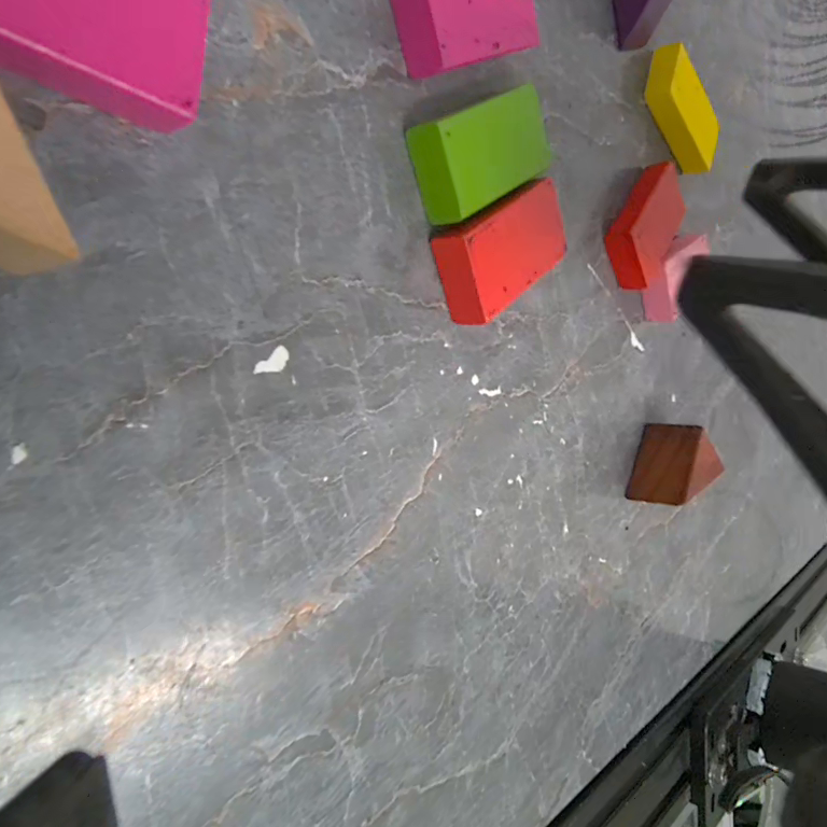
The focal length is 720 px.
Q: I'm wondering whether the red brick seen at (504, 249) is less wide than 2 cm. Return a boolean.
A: False
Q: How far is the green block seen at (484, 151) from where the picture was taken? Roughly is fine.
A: 24 cm
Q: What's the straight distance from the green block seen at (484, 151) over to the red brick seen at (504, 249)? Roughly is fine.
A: 3 cm
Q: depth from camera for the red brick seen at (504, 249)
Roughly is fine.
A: 25 cm
